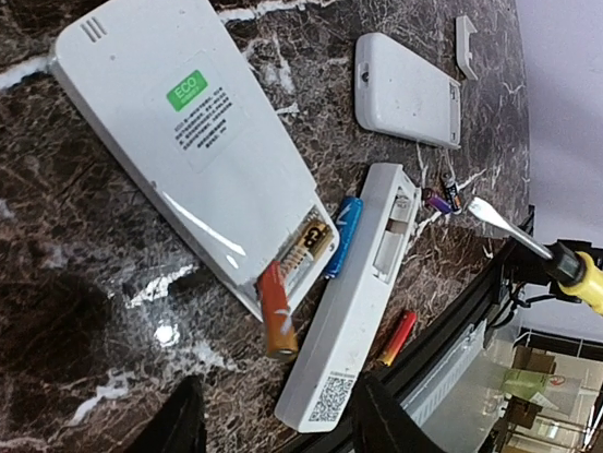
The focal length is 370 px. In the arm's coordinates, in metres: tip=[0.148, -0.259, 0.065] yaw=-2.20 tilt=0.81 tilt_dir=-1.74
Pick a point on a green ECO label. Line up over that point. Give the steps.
Green ECO label: at (194, 84)
Going straight down, the gripper lands at: (178, 326)
Gap right in the image ~ 0.000 m
Gap up in the image ~ 0.087 m
Image right, in the arm's axes = (cos(yaw), sin(yaw)) = (cos(-2.20), sin(-2.20)) = (-0.589, -0.808)
Image up, in the arm's axes = (-sin(yaw), cos(yaw)) = (0.808, -0.589)
Move = gap right * image right + gap up * image up = 0.000 * (-0.589, -0.808) + 0.087 * (0.808, -0.589) = (0.070, -0.051) m
Target = tip + move = (0.148, -0.259) + (0.070, -0.051) = (0.218, -0.310) m
Distance to move = sqrt(0.070**2 + (-0.051)**2) = 0.087 m
Lined up before the move (within 0.02 m)? 0.087 >= 0.02, so no
